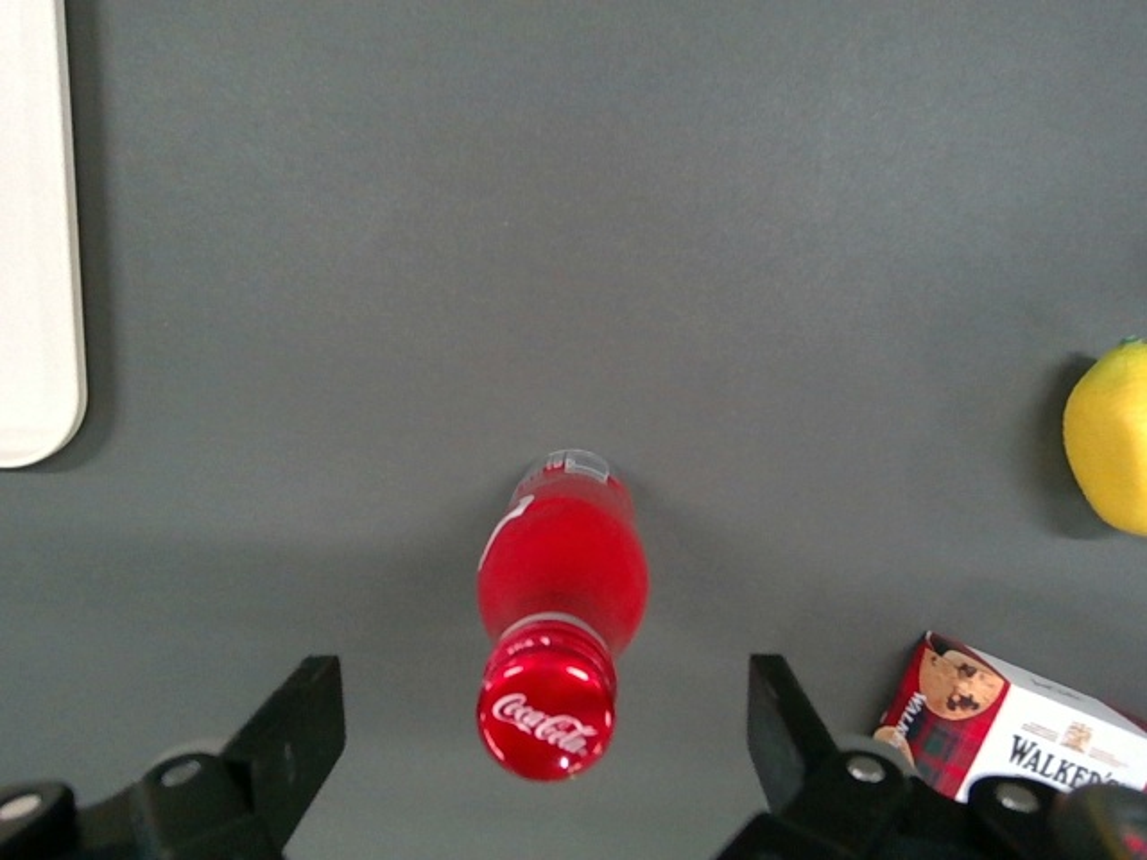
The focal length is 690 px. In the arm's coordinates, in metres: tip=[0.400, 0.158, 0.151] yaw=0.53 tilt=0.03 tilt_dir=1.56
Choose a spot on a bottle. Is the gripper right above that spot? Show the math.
Bottle: pixel (563, 577)
Going straight down, the gripper lands at: (538, 667)
Error right in the picture ≈ 0.005 m
Error up in the picture ≈ 0.012 m
Picture right, in the arm's axes = (cos(yaw), sin(yaw)) = (cos(0.53), sin(0.53)) = (0.863, 0.506)
Picture up, in the arm's axes = (-sin(yaw), cos(yaw)) = (-0.506, 0.863)
Move = error right * picture right + error up * picture up = 0.005 * (0.863, 0.506) + 0.012 * (-0.506, 0.863) = (-0.002, 0.013) m
Goal = tip + move = (0.400, 0.158) + (-0.002, 0.013) = (0.398, 0.171) m
Distance to move = sqrt((-0.002)^2 + 0.013^2) = 0.013 m
Lined up (within 0.02 m)? 0.013 < 0.02, so yes
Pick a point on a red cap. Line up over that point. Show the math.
Red cap: pixel (551, 681)
Going straight down, the gripper lands at: (538, 667)
Error right in the picture ≈ 0.002 m
Error up in the picture ≈ 0.002 m
Picture right, in the arm's axes = (cos(yaw), sin(yaw)) = (cos(0.53), sin(0.53)) = (0.863, 0.506)
Picture up, in the arm's axes = (-sin(yaw), cos(yaw)) = (-0.506, 0.863)
Move = error right * picture right + error up * picture up = 0.002 * (0.863, 0.506) + 0.002 * (-0.506, 0.863) = (0.001, 0.003) m
Goal = tip + move = (0.400, 0.158) + (0.001, 0.003) = (0.401, 0.161) m
Distance to move = sqrt(0.001^2 + 0.003^2) = 0.003 m
Lined up already (within 0.02 m)? 0.003 < 0.02, so yes
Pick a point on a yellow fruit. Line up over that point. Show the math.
Yellow fruit: pixel (1104, 416)
Going straight down, the gripper lands at: (538, 667)
Error right in the picture ≈ 0.230 m
Error up in the picture ≈ 0.041 m
Picture right, in the arm's axes = (cos(yaw), sin(yaw)) = (cos(0.53), sin(0.53)) = (0.863, 0.506)
Picture up, in the arm's axes = (-sin(yaw), cos(yaw)) = (-0.506, 0.863)
Move = error right * picture right + error up * picture up = 0.230 * (0.863, 0.506) + 0.041 * (-0.506, 0.863) = (0.178, 0.152) m
Goal = tip + move = (0.400, 0.158) + (0.178, 0.152) = (0.578, 0.310) m
Distance to move = sqrt(0.178^2 + 0.152^2) = 0.234 m
Lined up already (within 0.02 m)? 0.234 >= 0.02, so no
